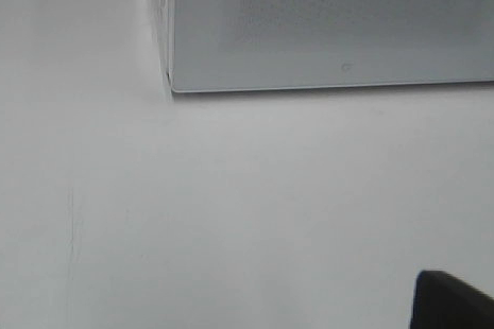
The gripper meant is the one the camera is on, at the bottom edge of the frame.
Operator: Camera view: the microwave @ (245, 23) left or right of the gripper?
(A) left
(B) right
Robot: B
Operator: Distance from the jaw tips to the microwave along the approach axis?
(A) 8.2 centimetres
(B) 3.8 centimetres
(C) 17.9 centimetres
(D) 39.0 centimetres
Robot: D
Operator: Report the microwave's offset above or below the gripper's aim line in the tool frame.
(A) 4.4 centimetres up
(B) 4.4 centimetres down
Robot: A
